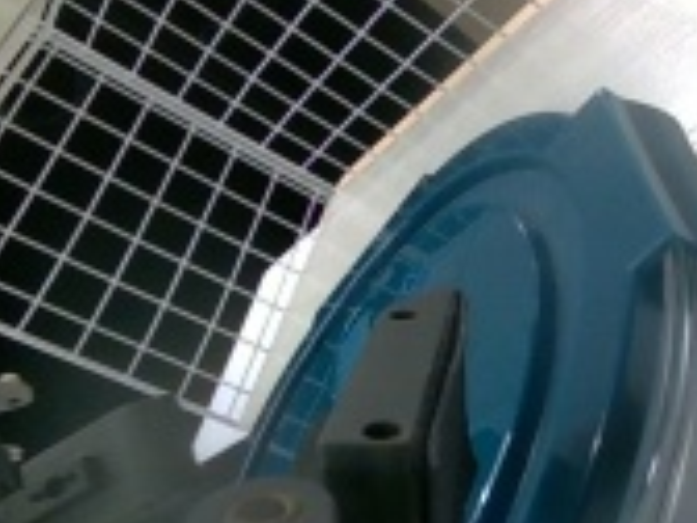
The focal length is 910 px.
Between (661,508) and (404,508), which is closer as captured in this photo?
(404,508)

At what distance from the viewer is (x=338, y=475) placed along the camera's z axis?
7.4cm

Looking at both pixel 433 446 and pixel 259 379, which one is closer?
pixel 433 446

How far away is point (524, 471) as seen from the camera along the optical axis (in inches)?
3.68

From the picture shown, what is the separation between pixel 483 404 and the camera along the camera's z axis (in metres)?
0.119

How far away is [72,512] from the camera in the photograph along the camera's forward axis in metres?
0.209

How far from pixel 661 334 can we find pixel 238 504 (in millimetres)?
49

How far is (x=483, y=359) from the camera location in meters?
0.130

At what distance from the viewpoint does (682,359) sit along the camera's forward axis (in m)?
0.087

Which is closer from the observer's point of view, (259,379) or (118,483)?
(118,483)

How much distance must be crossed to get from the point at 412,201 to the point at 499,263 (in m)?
0.064

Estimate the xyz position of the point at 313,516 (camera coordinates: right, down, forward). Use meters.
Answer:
(-0.002, 0.019, 0.068)

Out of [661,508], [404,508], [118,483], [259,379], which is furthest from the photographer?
[259,379]

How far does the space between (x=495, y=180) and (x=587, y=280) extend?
0.057m

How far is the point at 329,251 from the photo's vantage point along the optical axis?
0.487 metres

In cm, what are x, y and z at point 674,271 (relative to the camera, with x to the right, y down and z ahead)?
(3.6, 0.1, 9.5)

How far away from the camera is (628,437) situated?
0.101m

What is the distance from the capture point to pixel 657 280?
9.9 cm

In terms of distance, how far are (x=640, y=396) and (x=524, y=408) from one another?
15mm

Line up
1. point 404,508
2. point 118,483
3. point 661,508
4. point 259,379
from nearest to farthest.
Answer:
point 404,508
point 661,508
point 118,483
point 259,379

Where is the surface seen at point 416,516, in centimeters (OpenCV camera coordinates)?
(0.6, 2.1, 7.3)

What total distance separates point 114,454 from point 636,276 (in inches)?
5.29
